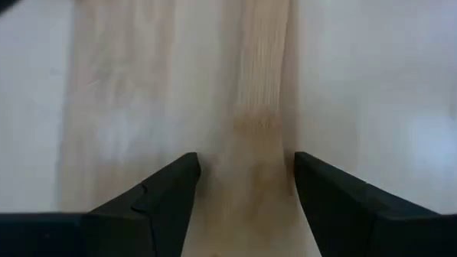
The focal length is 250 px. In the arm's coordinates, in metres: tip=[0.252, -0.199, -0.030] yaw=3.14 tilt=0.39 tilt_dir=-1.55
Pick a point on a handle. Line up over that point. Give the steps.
Handle: at (245, 162)
Spot straight below the gripper: (245, 164)
Gap right in the picture ≈ -0.001 m
Gap up in the picture ≈ 0.002 m
Picture right, in the arm's axes = (cos(yaw), sin(yaw)) = (cos(3.14), sin(3.14)) = (-1.000, 0.002)
Picture up, in the arm's axes = (-sin(yaw), cos(yaw)) = (-0.002, -1.000)
Move = gap right × picture right + gap up × picture up = -0.001 × (-1.000, 0.002) + 0.002 × (-0.002, -1.000) = (0.001, -0.002) m
Goal = tip + move = (0.252, -0.199) + (0.001, -0.002) = (0.253, -0.201) m
Length of the move = √(0.001² + (-0.002)²) = 0.002 m
Lined up before moving (within 0.02 m)? 0.002 < 0.02, so yes
